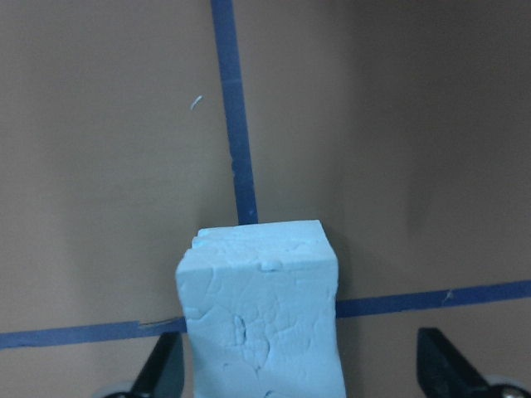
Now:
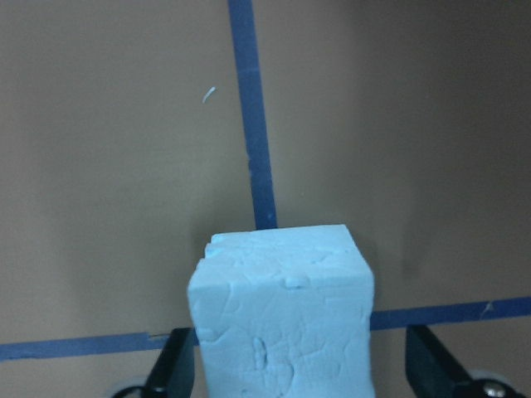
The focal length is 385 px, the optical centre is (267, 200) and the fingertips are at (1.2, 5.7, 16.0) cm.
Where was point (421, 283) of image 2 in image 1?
[388, 273]
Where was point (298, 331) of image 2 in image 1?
[273, 309]
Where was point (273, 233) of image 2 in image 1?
[254, 227]
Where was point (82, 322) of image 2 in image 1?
[77, 311]
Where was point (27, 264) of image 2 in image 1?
[27, 258]
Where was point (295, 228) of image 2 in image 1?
[274, 223]
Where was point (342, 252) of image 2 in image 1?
[313, 242]
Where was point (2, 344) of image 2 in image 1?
[1, 333]
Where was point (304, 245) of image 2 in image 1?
[280, 236]
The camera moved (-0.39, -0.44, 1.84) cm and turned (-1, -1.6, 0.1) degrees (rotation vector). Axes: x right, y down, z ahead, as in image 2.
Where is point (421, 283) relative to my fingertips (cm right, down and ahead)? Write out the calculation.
Match in image 1: (388, 273)
Lens distortion: small
Without the rotation = (388, 273) rotated by (1, 1.6, -0.1) degrees = (400, 266)
Shift in x = 400 - 421 = -21 px
Pixels from centre = 400 - 267 = 133 px
Depth = (focal length · move right - pixels from centre · move ahead) / shift = (385 · (-0.39) - 133 · 1.84) / (-21) = (-150.15 - 244.72) / (-21) = -394.87 / (-21) = 18.8 cm
Right of the camera = (x - centre x) · depth / focal length = (421 - 267) · 18.8 / 385 = 7.5 cm
Down from the camera = (y - centre y) · depth / focal length = (283 - 200) · 18.8 / 385 = 4.1 cm
From the fingertips = (right, down, depth) - fingertips = (7.5, 4.1, 18.8) - (1.2, 5.7, 16.0) = (6.3, -1.6, 2.8) cm
Is that point where the fingertips would close? no
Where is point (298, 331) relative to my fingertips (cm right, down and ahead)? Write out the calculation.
Match in image 1: (273, 309)
Lens distortion: small
Without the rotation = (273, 309) rotated by (1, 1.6, -0.1) degrees = (284, 302)
Shift in y = 302 - 331 = -29 px
Pixels from centre = 302 - 200 = 102 px
Depth = (focal length · move down - pixels from centre · move ahead) / shift = (385 · (-0.44) - 102 · 1.84) / (-29) = (-169.4 - 187.68) / (-29) = -357.08 / (-29) = 12.3 cm
Right of the camera = (x - centre x) · depth / focal length = (298 - 267) · 12.3 / 385 = 1.0 cm
Down from the camera = (y - centre y) · depth / focal length = (331 - 200) · 12.3 / 385 = 4.2 cm
From the fingertips = (right, down, depth) - fingertips = (1.0, 4.2, 12.3) - (1.2, 5.7, 16.0) = (-0.2, -1.5, -3.7) cm
Is that point where the fingertips would close? no
